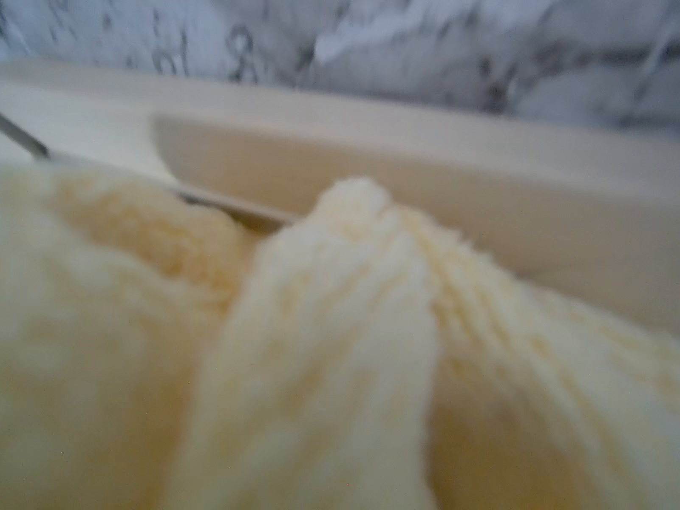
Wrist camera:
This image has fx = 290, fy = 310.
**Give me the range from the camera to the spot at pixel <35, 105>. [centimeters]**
Its depth is about 8.1 cm.

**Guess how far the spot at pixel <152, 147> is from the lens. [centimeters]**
7.7 cm.

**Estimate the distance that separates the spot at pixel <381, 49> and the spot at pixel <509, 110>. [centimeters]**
About 2.9 cm apart.

